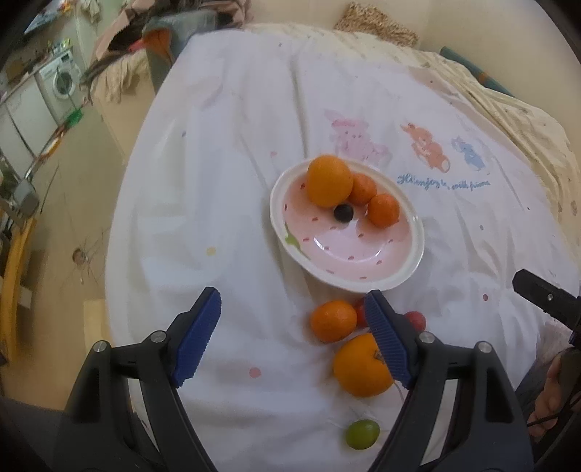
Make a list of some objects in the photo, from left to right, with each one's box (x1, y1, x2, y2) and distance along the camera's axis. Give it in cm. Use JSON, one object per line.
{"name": "pink bowl", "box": [271, 161, 424, 293], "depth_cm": 25.5}
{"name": "large orange fruit", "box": [306, 155, 353, 208], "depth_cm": 24.2}
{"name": "large orange fruit", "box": [310, 300, 357, 343], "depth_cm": 18.4}
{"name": "large orange fruit", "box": [333, 333, 394, 398], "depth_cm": 15.3}
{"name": "dark round fruit", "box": [333, 204, 354, 223], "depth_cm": 26.9}
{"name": "large orange fruit", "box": [349, 173, 377, 206], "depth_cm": 27.2}
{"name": "red tomato", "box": [354, 298, 367, 327], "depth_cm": 20.7}
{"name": "large orange fruit", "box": [367, 193, 400, 229], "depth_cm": 25.7}
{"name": "red tomato", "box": [404, 311, 426, 333], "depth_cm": 19.6}

